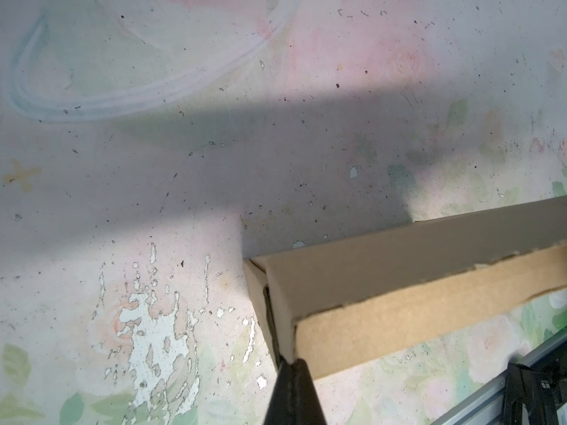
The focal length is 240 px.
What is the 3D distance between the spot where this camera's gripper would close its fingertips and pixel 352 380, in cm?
21.2

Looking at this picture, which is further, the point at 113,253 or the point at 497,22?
the point at 497,22

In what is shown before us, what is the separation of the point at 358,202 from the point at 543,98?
347 millimetres

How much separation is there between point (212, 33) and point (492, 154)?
0.37 m

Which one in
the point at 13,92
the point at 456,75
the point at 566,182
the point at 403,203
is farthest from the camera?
the point at 566,182

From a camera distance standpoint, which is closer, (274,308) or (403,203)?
(274,308)

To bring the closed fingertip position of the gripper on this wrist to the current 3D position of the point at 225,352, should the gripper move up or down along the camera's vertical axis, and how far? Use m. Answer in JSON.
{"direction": "down", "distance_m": 0.067}

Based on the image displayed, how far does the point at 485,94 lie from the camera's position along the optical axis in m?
0.32

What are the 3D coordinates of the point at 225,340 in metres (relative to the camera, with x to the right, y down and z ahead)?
(-0.054, 0.114, 0.221)

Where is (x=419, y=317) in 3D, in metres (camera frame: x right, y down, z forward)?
(0.060, 0.044, 0.101)

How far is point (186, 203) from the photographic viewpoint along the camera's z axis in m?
0.22

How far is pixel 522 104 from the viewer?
0.34 m

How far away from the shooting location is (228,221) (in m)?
0.23

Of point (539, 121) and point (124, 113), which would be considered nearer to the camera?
point (124, 113)

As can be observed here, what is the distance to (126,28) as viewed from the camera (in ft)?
0.72

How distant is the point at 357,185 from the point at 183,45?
0.21 metres

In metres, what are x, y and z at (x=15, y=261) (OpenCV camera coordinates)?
(-0.206, 0.035, 0.189)

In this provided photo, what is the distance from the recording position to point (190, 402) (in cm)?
21.0

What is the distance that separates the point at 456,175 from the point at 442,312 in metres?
0.26

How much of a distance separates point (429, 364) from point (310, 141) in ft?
0.95

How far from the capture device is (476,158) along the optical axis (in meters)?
0.31

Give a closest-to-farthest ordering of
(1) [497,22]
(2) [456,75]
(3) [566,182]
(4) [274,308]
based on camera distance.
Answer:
(4) [274,308], (2) [456,75], (1) [497,22], (3) [566,182]

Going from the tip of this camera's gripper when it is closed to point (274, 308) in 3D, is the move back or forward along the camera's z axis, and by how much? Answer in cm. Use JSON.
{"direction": "forward", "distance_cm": 2.0}

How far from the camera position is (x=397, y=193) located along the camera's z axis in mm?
279

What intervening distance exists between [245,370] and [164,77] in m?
0.26

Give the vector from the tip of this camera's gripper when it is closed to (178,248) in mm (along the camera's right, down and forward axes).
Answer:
(-97, -27, 128)

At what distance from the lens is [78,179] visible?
8.01 inches
